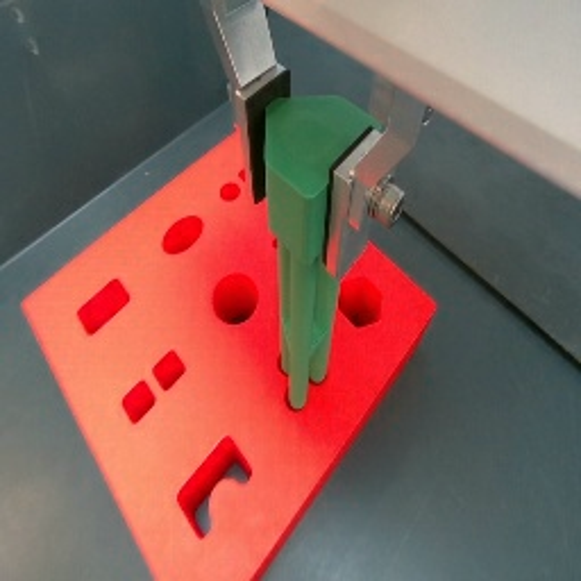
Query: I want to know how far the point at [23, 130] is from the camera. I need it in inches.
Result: The distance from the camera to the point at [23, 130] is 12.7 inches.
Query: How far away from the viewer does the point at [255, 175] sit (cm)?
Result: The estimated depth of the point at [255, 175] from the camera is 14.6 centimetres.
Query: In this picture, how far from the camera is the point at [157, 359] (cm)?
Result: From the viewpoint of this photo, the point at [157, 359] is 24.9 centimetres away.
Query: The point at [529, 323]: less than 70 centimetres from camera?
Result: Yes
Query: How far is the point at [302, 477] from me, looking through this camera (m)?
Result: The camera is separated from the point at [302, 477] by 0.215 metres.
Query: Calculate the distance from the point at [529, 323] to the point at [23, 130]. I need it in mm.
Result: The distance of the point at [529, 323] from the point at [23, 130] is about 481 millimetres.
